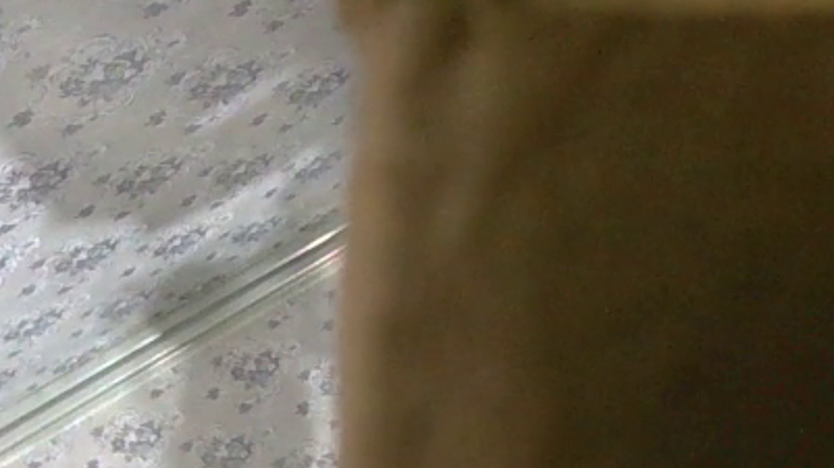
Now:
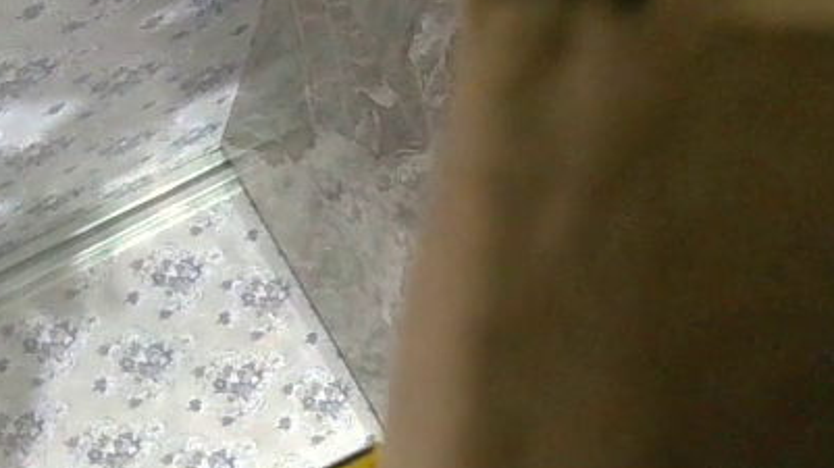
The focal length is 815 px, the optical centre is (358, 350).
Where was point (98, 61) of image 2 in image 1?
[294, 67]
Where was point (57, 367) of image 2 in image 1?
[262, 393]
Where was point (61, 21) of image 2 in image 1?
[264, 20]
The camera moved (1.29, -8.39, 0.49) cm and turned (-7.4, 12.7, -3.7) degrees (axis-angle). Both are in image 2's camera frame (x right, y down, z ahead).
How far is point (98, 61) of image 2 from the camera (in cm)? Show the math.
Same point in image 1: (294, 67)
Lens distortion: small
Corrected for the turn = (294, 67) rotated by (7.4, -12.7, 3.7) degrees = (121, -83)
Disparity in y = -83 − 61 = -144 px
Pixels from centre = -83 − 350 = -433 px
Depth = (focal length × move down − pixels from centre × move ahead) / disparity = (815 × (-8.39) − (-433) × 0.49) / (-144) = (-6837.85 − (-212.17)) / (-144) = -6625.68 / (-144) = 46.0 cm
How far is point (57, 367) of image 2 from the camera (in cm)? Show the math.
Same point in image 1: (262, 393)
Lens distortion: small
Corrected for the turn = (262, 393) rotated by (7.4, -12.7, 3.7) degrees = (71, 274)
Disparity in y = 274 − 367 = -93 px
Pixels from centre = 274 − 350 = -76 px
Depth = (focal length × move down − pixels from centre × move ahead) / disparity = (815 × (-8.39) − (-76) × 0.49) / (-93) = (-6837.85 − (-37.24)) / (-93) = -6800.61 / (-93) = 73.1 cm
